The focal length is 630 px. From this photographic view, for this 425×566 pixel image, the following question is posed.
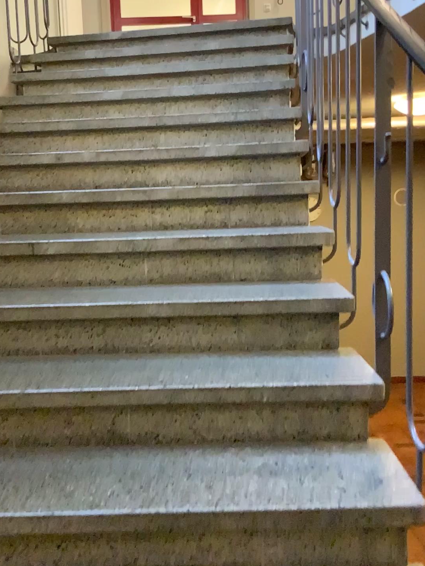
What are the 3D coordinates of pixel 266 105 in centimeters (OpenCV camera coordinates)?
(27, -88, 311)

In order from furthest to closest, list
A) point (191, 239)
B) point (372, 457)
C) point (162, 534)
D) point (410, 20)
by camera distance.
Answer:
point (410, 20) → point (191, 239) → point (372, 457) → point (162, 534)

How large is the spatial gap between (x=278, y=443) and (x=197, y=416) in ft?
0.71

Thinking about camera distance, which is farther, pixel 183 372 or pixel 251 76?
pixel 251 76

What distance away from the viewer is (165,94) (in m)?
3.30

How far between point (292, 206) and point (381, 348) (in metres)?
0.86

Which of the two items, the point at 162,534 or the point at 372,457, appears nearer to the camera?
the point at 162,534

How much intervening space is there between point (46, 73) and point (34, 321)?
7.28 feet

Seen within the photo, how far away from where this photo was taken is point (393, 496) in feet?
4.47

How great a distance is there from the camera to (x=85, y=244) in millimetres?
2235

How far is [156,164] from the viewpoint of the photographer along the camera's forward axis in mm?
2657

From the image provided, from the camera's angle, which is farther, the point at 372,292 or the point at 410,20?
the point at 410,20

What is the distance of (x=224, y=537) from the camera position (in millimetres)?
1359

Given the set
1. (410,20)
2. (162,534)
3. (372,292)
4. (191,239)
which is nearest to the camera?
(162,534)

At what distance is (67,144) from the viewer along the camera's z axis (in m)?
2.84

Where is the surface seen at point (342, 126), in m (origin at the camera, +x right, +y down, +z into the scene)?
(0.41, -0.49, 1.99)

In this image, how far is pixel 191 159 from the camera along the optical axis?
8.79 feet

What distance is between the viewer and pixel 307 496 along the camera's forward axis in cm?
136

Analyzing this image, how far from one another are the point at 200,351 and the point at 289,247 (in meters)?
0.53

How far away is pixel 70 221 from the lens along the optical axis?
2.44 meters

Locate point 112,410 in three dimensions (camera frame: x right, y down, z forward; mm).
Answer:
(-259, 329, 1625)

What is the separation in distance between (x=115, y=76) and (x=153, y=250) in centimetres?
176

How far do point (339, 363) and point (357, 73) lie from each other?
82 centimetres
